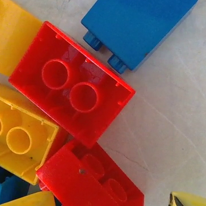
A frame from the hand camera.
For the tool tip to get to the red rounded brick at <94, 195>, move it 0.3 inches to the left, 0.2 inches up and 0.0 inches back.
